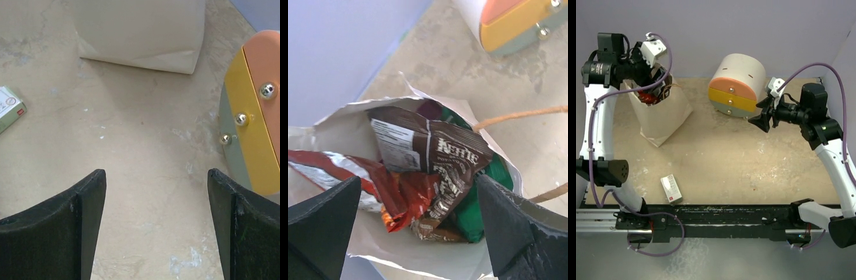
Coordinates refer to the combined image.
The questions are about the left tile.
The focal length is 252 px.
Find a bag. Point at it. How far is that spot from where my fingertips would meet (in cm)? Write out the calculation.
Where the fingertips would meet: at (156, 173), depth ≈ 15.0 cm
Bag: at (141, 22), depth ≈ 44.1 cm
Forward = object depth - fingertip depth = 44.1 - 15.0 = 29.1 cm
Right of the fingertips ≈ -2.8 cm
Down from the fingertips ≈ -23.6 cm
Straight-line distance = √(forward² + right² + down²) = √(29.1² + (-2.8)² + (-23.6)²) = 37.6 cm
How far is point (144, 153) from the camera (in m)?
0.491
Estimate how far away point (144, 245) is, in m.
0.428
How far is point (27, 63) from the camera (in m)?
0.549
